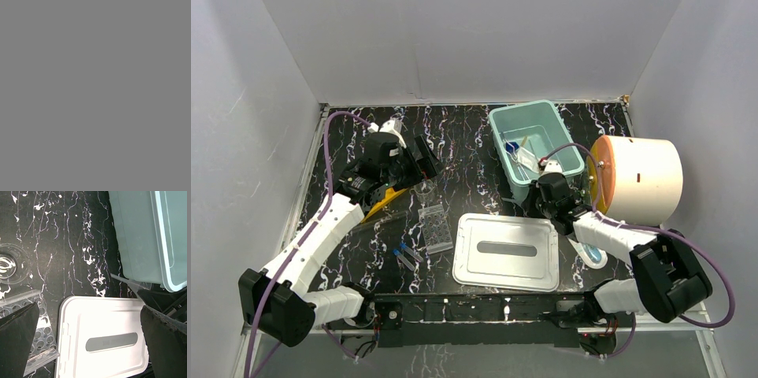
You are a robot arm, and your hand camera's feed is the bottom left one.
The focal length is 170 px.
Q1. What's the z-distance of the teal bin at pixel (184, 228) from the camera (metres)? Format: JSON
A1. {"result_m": 0.464}

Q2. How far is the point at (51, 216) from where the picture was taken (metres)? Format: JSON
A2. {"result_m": 0.340}

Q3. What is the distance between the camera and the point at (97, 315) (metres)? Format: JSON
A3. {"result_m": 0.397}

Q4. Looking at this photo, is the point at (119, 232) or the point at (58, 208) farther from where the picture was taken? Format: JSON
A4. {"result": "point at (119, 232)"}

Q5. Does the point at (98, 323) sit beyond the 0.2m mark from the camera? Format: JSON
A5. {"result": true}

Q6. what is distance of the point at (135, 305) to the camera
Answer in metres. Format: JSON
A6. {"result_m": 0.467}

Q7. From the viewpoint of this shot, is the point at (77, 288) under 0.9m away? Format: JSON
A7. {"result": true}

